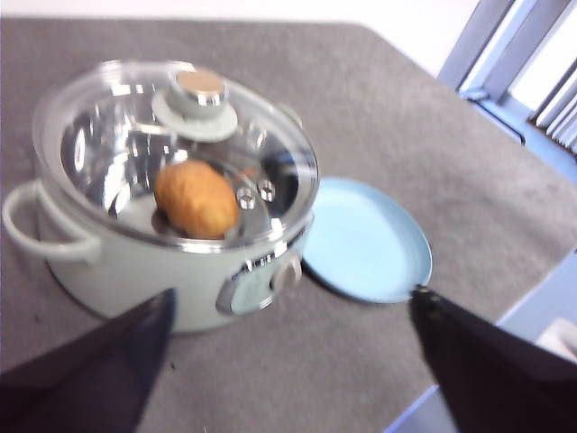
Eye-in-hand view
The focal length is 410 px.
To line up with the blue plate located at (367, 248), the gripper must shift right.
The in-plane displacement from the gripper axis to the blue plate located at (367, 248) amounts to 9.5 cm to the right and 15.5 cm down.
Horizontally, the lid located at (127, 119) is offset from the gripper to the left.
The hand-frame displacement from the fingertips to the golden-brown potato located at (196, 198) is 8.8 cm to the left, 4.2 cm down and 23.6 cm forward.
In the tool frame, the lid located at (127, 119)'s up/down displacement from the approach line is 2.0 cm up.
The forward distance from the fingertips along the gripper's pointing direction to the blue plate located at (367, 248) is 37.5 cm.
